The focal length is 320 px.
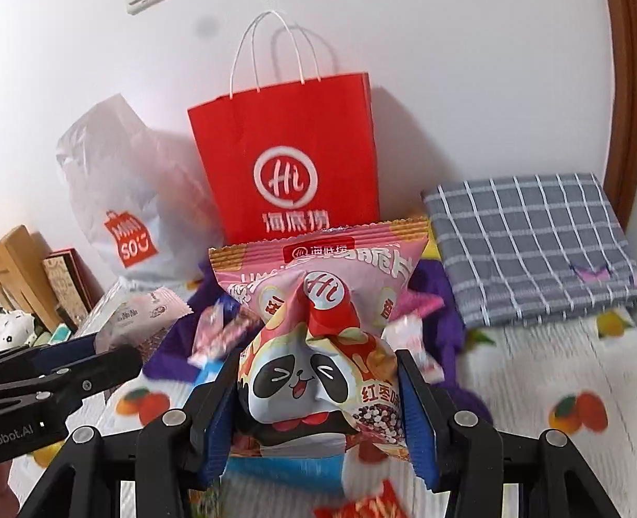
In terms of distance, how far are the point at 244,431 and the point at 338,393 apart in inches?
1.32

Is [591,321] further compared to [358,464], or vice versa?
[591,321]

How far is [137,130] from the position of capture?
38.2cm

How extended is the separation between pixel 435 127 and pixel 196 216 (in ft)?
1.277

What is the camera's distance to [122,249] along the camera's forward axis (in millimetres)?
459

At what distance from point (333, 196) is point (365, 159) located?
63mm

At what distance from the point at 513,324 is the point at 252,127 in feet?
1.291

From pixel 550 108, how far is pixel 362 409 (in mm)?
547

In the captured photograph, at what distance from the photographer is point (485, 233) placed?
40.2 cm

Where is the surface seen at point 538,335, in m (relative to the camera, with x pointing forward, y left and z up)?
(0.312, -0.265, -0.089)

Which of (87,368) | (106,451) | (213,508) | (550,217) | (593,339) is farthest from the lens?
(550,217)

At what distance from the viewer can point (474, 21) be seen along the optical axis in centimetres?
32.9

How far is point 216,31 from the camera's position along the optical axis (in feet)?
1.259

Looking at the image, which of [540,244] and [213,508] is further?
[540,244]

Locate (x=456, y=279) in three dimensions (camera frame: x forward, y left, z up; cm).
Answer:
(36.0, -16.6, -2.3)

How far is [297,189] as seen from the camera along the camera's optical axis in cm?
40.3

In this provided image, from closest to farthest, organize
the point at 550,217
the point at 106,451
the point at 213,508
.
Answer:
the point at 106,451 → the point at 213,508 → the point at 550,217

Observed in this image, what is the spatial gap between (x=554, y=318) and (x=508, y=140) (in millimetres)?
284

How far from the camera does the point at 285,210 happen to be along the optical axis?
42.6 centimetres

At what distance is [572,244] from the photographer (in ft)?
1.203

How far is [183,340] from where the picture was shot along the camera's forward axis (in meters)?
0.367

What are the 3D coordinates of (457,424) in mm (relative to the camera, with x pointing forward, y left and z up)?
(68, -35, -42)

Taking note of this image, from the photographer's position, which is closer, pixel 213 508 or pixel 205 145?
pixel 213 508
